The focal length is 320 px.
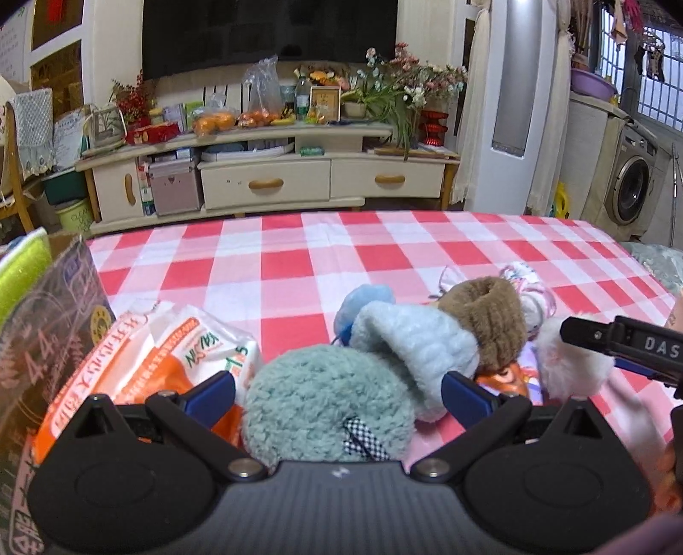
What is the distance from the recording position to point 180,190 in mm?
1049

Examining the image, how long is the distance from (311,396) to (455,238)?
0.311 m

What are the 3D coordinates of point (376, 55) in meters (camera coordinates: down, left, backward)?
(-1.022, -0.149, -1.045)

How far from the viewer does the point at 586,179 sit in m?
1.163

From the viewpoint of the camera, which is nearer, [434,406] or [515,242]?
[434,406]

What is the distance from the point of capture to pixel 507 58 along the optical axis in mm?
857

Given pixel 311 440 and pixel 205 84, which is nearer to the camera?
pixel 311 440

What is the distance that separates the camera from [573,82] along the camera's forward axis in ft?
3.413

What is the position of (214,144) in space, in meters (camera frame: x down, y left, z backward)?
(-0.600, 0.488, -1.064)

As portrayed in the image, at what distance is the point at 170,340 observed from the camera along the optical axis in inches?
5.22

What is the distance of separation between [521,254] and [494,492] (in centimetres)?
38.4

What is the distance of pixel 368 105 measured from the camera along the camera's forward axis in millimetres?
1148

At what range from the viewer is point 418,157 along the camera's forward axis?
1.183 meters

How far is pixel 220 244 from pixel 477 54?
4.282 ft

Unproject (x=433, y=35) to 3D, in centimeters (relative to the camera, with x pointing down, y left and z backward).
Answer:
(-121.6, -42.5, -104.4)

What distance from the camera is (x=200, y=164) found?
3.407 feet

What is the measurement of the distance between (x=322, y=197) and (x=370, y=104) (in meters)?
0.459

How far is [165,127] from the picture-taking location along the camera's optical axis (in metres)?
0.916

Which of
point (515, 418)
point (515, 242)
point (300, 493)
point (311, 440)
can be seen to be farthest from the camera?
point (515, 242)

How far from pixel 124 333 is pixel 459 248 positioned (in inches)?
13.61

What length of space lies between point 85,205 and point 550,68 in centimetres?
203.3

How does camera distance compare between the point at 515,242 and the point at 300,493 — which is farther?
the point at 515,242

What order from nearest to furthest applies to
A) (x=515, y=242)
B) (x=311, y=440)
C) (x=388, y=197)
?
1. (x=311, y=440)
2. (x=515, y=242)
3. (x=388, y=197)
